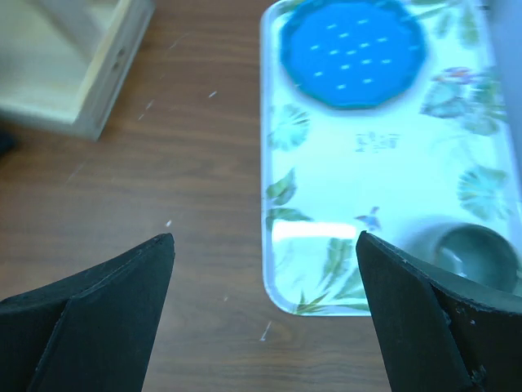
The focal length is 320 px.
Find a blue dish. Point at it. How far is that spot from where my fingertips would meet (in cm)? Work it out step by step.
Where the fingertips would meet: pixel (264, 239), depth ≈ 14.9 cm
Blue dish: pixel (354, 53), depth ≈ 44.4 cm
Ahead = object depth − fingertip depth = 44.4 − 14.9 = 29.5 cm
Right of the fingertips ≈ 12.2 cm
Down from the fingertips ≈ -22.3 cm
Straight-line distance = √(ahead² + right² + down²) = √(29.5² + 12.2² + (-22.3)²) = 38.9 cm
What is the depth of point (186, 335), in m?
0.379
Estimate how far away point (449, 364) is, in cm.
7.4
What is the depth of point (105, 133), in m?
0.457
